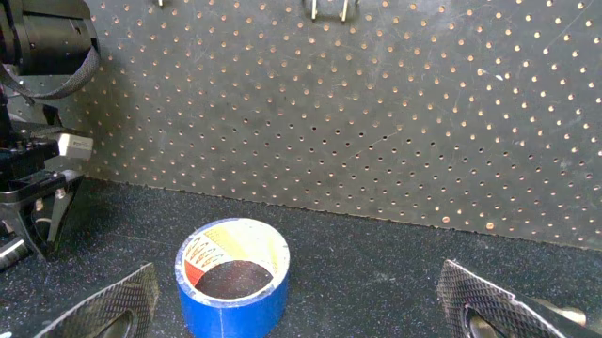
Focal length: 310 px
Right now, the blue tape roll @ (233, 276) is 21.0 cm from the gripper tips.
